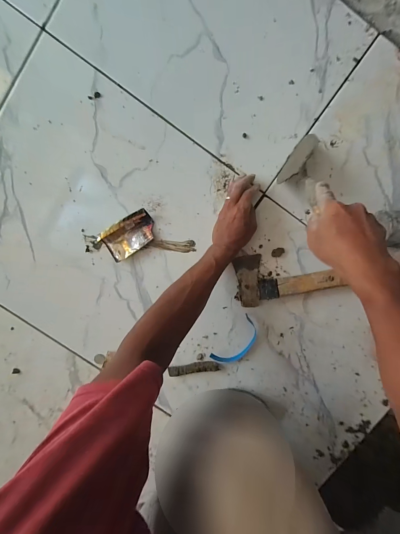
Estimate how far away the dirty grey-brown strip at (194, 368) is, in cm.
51.4
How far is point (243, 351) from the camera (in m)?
0.499
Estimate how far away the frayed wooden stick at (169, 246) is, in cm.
48.7
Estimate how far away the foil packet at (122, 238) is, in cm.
47.2
